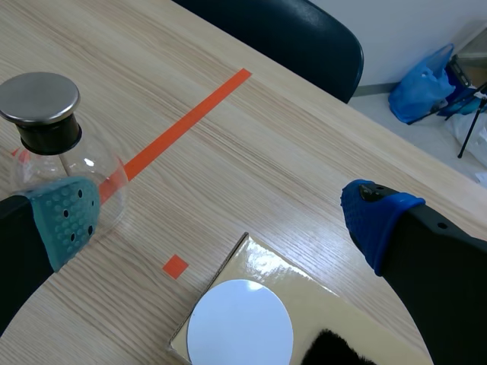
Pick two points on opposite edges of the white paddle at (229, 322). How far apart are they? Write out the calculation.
Real span ≈ 6.9 cm
Opposite edges: (188, 322), (291, 322)
Apparent span = 291 - 188 = 103 px
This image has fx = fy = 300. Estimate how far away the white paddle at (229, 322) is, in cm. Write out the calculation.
Distance = focal length * real span / apparent span = 300 * 6.9 / 103 = 20.1 cm
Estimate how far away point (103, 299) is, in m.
0.278
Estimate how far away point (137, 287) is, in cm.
28.9
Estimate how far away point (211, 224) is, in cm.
34.1
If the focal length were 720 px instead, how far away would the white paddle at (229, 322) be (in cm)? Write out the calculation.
Distance = focal length * real span / apparent span = 720 * 6.9 / 103 = 48.2 cm
